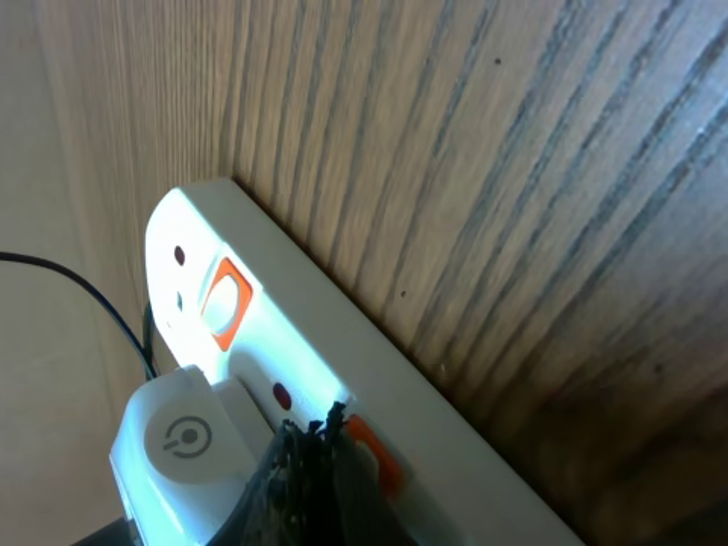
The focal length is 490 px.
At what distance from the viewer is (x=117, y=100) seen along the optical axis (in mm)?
216

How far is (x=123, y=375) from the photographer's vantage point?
1.362ft

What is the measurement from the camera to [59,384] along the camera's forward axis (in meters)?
0.530

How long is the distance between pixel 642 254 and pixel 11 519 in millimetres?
848

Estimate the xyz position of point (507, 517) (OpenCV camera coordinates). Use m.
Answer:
(0.025, 0.043, 0.089)

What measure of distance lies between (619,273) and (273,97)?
0.089m

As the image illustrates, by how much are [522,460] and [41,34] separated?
0.360 metres

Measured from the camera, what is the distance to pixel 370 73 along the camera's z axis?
96mm

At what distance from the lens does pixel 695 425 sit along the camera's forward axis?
0.231 ft

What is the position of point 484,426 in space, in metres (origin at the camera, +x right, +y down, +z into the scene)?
(0.024, 0.031, 0.101)

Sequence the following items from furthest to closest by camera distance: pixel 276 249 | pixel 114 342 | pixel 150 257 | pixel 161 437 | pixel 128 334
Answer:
pixel 114 342
pixel 128 334
pixel 150 257
pixel 276 249
pixel 161 437

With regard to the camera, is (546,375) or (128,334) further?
(128,334)

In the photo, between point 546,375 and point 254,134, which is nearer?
point 546,375

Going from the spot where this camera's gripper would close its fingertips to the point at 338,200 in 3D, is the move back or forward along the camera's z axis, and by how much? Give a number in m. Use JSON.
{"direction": "forward", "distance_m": 0.020}

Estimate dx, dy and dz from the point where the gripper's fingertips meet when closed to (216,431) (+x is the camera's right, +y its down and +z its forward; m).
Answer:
(-0.023, -0.001, 0.006)

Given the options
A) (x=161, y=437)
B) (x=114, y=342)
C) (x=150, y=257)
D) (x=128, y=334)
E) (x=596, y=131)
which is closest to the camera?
(x=596, y=131)

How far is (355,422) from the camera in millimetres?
100

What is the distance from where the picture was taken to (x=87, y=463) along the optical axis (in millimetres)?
665

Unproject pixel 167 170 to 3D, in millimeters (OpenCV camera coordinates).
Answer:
(-80, -41, 193)

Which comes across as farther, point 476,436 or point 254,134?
point 254,134

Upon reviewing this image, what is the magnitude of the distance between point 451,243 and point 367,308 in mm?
33

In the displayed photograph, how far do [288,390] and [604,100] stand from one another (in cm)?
8.2

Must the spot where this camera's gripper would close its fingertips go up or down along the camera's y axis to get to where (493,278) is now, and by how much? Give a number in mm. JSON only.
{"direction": "up", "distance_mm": 34}

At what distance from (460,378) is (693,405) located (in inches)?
1.61

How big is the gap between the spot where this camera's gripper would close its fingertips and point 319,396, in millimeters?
13

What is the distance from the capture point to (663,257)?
0.067 m

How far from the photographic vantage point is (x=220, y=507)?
0.296 feet
